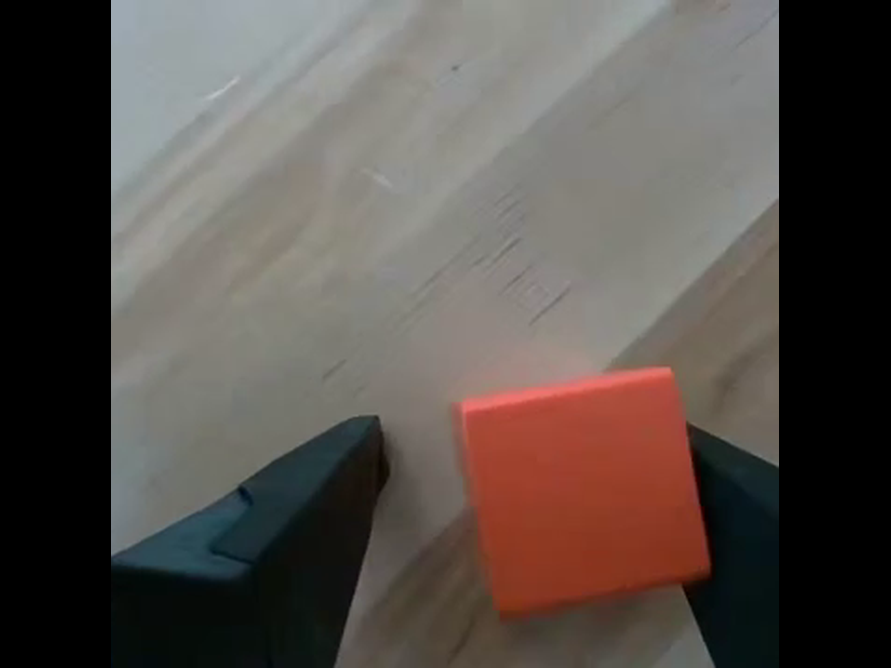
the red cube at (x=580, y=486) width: 29 millimetres
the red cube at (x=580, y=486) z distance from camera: 80 millimetres
